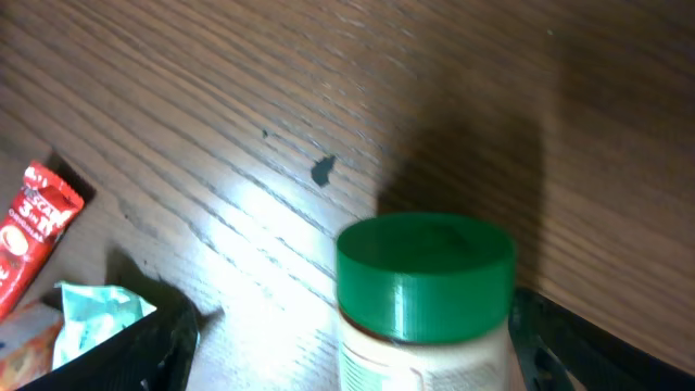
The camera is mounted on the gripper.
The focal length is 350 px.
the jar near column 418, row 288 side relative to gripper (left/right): Right
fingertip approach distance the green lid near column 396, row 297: 1.0 cm
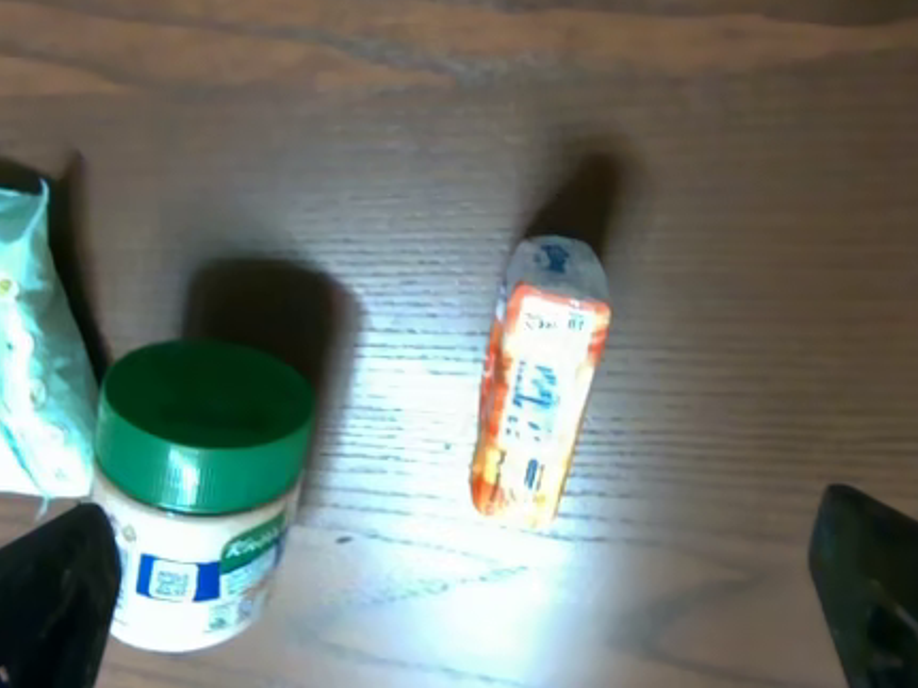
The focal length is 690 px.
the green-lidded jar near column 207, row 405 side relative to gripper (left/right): Left
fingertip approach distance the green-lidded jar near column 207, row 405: 10.8 cm
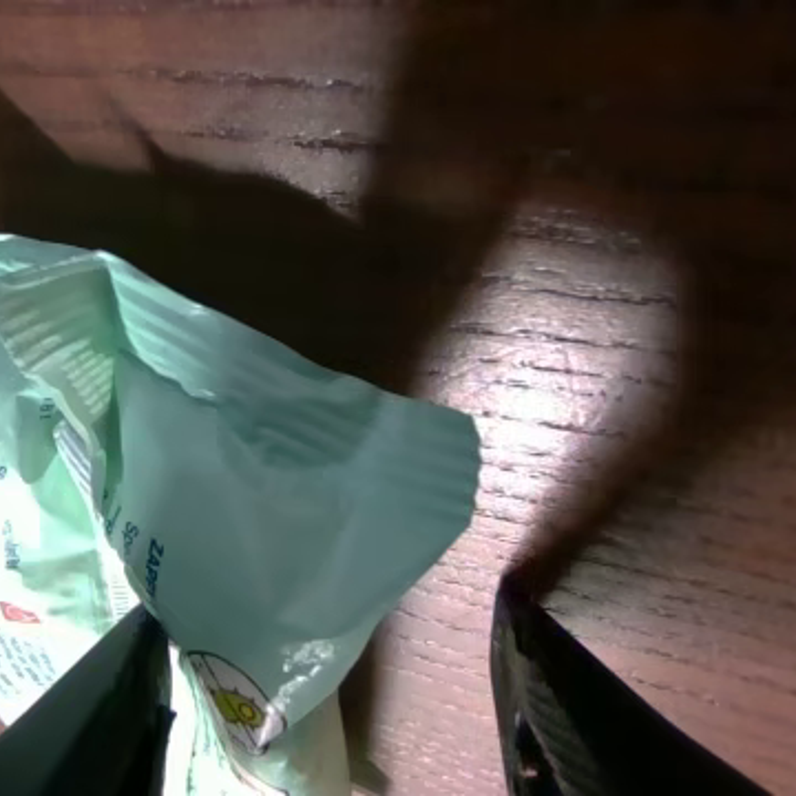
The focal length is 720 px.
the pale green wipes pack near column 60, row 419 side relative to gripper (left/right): Left
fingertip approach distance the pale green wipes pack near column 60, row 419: 0.9 cm
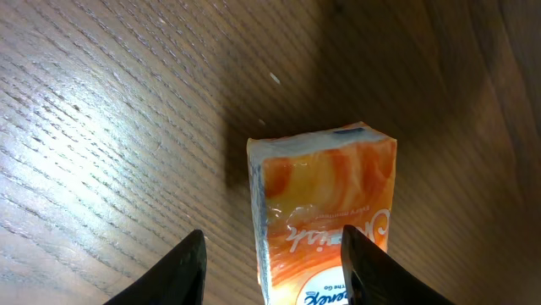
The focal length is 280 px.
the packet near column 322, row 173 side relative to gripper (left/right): Right
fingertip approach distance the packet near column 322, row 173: 0.8 cm
